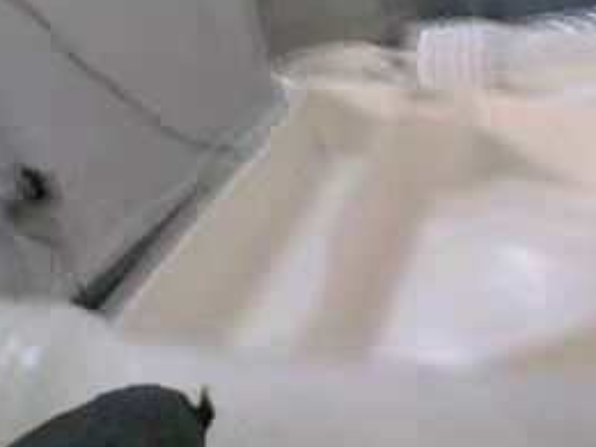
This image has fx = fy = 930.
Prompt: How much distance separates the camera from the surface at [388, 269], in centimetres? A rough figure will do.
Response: Approximately 27 cm.

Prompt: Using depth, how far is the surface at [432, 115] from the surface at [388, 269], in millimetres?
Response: Approximately 65 mm.

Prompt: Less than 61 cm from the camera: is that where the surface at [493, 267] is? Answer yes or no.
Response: Yes.

